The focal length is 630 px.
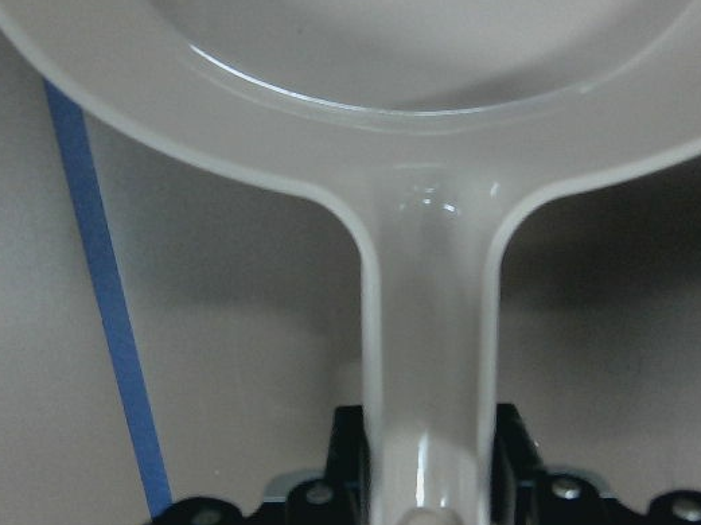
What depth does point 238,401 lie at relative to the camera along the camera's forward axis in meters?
0.220

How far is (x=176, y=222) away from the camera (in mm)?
204

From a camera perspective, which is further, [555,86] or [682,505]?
[555,86]

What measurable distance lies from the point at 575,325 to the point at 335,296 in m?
0.080

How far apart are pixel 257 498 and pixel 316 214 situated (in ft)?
0.358

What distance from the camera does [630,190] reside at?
0.630 ft

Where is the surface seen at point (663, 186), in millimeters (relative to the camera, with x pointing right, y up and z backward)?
(97, 24, -191)

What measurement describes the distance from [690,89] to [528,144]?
1.65 inches

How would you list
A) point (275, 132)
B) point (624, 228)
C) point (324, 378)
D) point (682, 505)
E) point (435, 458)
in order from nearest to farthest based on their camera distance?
point (682, 505) → point (435, 458) → point (275, 132) → point (624, 228) → point (324, 378)

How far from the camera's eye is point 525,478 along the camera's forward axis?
11.6 cm

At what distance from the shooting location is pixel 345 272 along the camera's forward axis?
8.08 inches

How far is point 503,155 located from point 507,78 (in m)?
0.035

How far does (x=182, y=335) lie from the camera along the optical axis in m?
0.215

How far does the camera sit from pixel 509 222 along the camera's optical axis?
0.139 metres

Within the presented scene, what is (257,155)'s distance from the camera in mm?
154

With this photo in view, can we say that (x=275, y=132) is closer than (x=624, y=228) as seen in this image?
Yes

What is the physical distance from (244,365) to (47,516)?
10.1 centimetres

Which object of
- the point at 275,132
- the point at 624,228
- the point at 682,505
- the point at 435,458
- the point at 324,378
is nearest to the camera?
the point at 682,505

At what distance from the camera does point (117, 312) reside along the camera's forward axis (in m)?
0.214

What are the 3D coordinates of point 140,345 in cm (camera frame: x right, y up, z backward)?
(-7.1, -2.8, -21.7)

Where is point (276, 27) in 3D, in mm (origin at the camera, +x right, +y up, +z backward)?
(-21, 68, -185)

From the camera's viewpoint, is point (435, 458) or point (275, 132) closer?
point (435, 458)

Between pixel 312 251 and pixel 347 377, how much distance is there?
0.151ft
